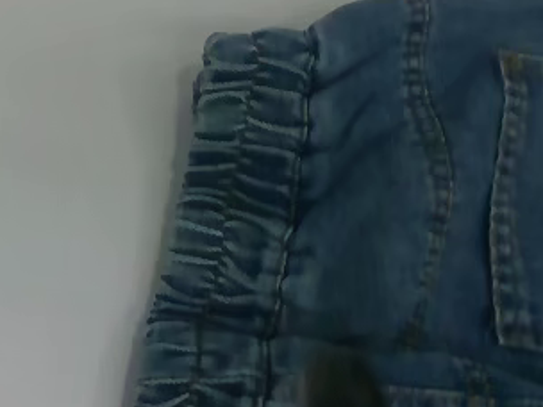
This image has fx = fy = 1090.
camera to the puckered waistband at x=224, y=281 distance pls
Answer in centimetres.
36.7 centimetres.
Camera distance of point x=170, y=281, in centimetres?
36.5 centimetres.
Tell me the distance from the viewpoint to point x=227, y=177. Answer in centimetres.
38.0 centimetres.
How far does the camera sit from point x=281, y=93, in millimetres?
389 millimetres.
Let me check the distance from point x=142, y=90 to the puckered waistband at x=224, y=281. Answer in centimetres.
8.1 centimetres.
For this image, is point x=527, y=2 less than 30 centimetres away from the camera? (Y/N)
N.
